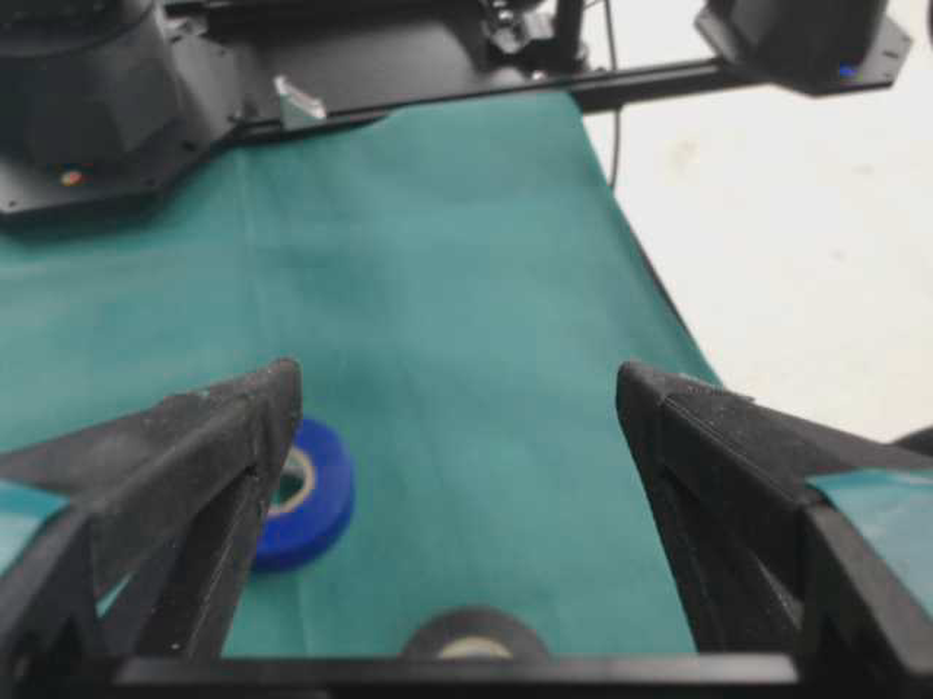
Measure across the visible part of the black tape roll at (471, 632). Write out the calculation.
Actual size ≈ 5.0 cm
Edge pixels: (416, 633), (535, 634)
Size in the image = √((535 - 416)² + (634 - 633)²) = 119 px
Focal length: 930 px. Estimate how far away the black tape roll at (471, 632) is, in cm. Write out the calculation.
Depth = focal length × actual size / size in the image = 930 × 5.0 / 119 = 39.1 cm
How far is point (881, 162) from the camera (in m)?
1.407
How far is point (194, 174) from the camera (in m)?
0.609
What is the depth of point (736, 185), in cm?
135.5
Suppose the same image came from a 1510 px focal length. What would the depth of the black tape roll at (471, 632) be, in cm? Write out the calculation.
Depth = focal length × actual size / size in the image = 1510 × 5.0 / 119 = 63.4 cm
